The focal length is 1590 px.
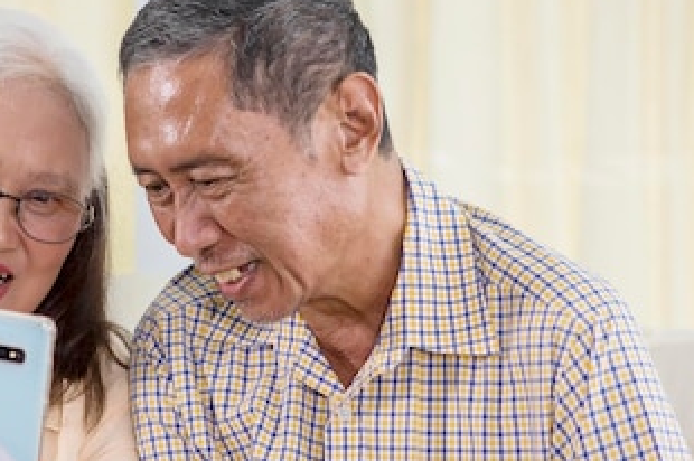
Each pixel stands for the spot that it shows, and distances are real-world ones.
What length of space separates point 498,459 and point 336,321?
0.24 metres

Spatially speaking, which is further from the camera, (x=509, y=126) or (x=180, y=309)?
(x=509, y=126)

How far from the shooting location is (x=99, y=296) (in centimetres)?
183

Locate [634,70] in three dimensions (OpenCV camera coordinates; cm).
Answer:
(59, -33, 332)

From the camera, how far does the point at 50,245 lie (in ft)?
5.47

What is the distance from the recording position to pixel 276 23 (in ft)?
5.14

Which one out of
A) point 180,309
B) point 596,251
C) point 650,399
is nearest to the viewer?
point 650,399

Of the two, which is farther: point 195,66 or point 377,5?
point 377,5

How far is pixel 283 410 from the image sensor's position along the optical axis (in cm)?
168

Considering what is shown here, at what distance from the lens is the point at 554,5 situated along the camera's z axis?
3.33 m

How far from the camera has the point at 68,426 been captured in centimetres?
169

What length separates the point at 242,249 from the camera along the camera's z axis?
5.15 ft

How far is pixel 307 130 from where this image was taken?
1587mm

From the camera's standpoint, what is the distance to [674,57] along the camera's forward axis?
333 centimetres

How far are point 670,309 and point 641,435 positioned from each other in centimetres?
186

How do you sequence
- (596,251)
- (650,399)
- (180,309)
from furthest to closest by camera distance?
(596,251) → (180,309) → (650,399)

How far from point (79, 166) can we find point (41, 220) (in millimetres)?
73

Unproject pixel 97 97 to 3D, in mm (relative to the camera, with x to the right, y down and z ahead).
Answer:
(-274, -147, 1731)

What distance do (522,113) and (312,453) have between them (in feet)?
5.82

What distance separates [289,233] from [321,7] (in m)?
0.24

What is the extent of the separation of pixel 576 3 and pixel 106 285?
1.74m

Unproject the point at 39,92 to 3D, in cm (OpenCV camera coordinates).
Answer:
(-33, -15, 166)

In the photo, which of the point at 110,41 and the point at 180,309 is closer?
the point at 180,309
